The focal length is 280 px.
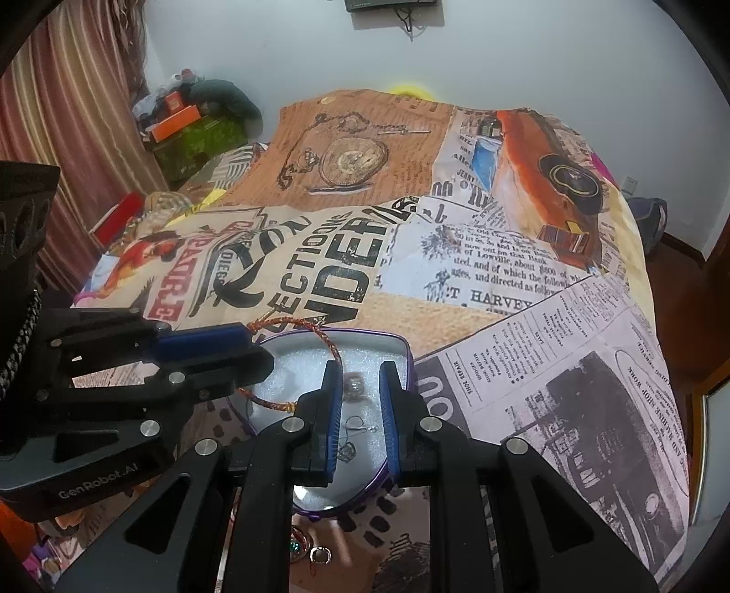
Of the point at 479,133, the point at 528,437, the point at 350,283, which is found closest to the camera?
the point at 528,437

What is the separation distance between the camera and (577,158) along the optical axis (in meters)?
0.39

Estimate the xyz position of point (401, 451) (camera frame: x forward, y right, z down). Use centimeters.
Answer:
(6.9, 1.3, 4.1)

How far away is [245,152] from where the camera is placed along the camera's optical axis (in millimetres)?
915

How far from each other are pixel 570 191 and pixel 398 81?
1057 mm

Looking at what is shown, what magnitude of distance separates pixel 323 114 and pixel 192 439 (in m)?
0.62

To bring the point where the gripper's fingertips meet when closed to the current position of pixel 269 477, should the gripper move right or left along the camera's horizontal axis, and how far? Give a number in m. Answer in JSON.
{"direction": "left", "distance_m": 0.022}

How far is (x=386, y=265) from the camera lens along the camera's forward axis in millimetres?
214

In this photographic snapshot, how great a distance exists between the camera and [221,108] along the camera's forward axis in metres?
1.18

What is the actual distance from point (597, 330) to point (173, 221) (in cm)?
74.6

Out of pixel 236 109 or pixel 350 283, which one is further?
pixel 236 109

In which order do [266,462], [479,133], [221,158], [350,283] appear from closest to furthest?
[266,462] → [350,283] → [479,133] → [221,158]

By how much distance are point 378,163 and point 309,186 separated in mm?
129

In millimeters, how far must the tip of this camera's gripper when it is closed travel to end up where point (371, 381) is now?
12

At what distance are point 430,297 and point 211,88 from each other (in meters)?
1.66

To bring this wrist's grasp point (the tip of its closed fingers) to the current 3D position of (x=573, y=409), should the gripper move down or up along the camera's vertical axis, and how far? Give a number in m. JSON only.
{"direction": "down", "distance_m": 0.028}

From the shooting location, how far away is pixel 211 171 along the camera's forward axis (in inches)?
37.48

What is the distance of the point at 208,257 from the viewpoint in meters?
0.27

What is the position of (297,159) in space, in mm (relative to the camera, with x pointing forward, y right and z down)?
(493, -113, -277)

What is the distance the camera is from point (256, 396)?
0.14m

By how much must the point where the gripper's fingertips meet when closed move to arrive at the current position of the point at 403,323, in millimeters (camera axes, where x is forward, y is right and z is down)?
(57, 31, -22)

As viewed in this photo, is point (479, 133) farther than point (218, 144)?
No

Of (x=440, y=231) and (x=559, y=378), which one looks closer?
(x=559, y=378)

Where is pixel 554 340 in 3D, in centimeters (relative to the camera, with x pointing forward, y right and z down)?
(15.6, 13.6, 2.7)

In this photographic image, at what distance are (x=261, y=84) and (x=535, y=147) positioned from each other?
1485 mm

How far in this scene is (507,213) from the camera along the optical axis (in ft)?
1.14

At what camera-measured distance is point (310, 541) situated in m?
0.10
